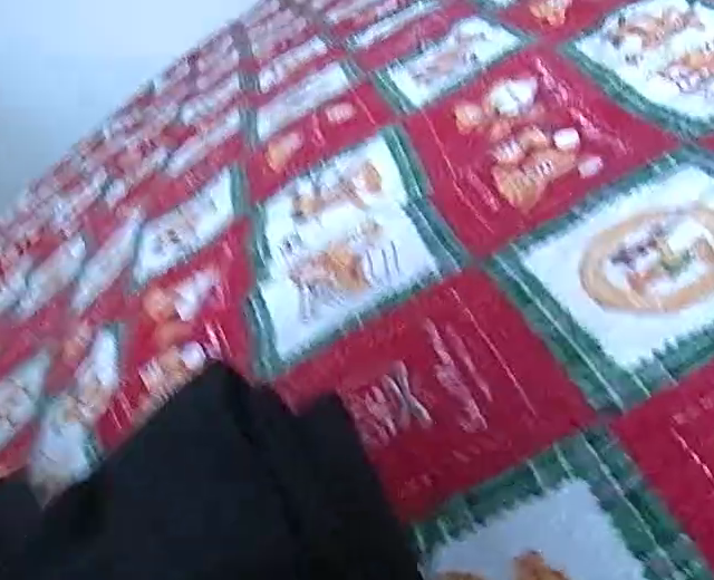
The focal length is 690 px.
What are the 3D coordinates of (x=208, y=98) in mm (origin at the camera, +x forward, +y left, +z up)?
(736, 162, 219)

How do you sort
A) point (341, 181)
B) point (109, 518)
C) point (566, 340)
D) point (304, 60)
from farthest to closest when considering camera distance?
1. point (304, 60)
2. point (341, 181)
3. point (566, 340)
4. point (109, 518)

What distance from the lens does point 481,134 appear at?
1.013 feet

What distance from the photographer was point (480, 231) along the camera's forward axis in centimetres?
25.2

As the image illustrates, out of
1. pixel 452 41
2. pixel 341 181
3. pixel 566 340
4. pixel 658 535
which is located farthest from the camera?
pixel 452 41

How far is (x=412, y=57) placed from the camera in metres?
0.429

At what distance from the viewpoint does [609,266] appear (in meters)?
0.197

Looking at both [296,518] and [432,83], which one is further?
[432,83]

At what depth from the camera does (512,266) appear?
0.224 m

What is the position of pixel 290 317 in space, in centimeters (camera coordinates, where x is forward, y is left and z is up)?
(27.6, 2.6, -1.1)

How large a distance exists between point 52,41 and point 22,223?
126.1 centimetres

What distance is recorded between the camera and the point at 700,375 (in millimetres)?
145

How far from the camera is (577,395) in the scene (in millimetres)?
164

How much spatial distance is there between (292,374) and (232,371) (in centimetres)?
7.6

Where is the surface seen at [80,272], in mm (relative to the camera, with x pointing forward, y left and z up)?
(542, 228, 23)

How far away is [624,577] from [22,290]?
630mm

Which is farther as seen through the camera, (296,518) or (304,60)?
(304,60)

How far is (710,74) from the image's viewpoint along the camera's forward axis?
25.4 cm

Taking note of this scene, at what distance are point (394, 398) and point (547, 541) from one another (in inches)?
3.05

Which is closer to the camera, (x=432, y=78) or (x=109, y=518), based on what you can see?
(x=109, y=518)

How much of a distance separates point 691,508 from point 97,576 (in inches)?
5.21

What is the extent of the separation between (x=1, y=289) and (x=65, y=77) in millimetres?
1498

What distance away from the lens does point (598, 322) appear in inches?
7.10
